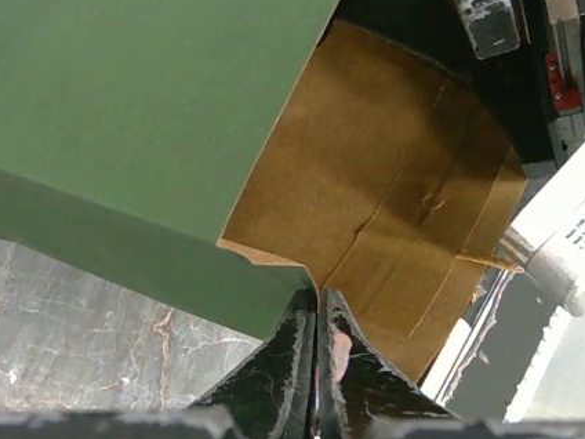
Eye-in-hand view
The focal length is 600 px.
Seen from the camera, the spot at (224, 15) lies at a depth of 14 centimeters.
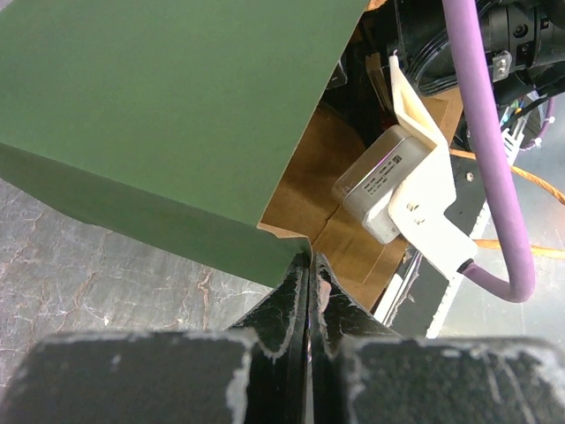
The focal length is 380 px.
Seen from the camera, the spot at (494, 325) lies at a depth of 43 centimeters.
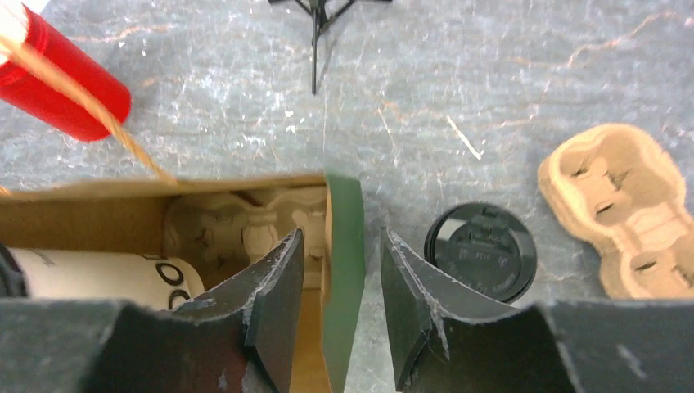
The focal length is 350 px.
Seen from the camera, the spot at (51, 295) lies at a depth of 15 centimeters.
